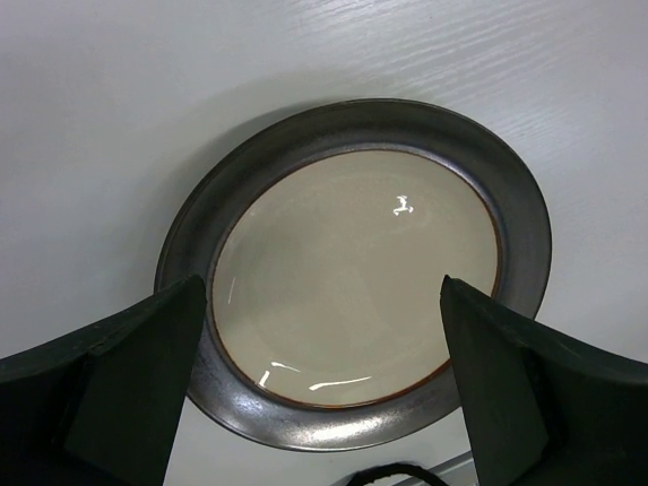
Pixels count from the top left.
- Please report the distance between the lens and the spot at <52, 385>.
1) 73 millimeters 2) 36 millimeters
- 1
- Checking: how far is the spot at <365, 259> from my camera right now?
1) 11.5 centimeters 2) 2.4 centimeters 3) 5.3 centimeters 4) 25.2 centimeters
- 4
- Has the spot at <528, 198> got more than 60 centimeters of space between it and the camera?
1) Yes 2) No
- 2
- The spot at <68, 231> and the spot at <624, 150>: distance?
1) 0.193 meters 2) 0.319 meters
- 2
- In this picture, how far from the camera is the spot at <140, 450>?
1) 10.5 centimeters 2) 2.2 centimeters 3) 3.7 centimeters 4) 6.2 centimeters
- 1
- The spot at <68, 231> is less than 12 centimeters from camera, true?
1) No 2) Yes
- 1
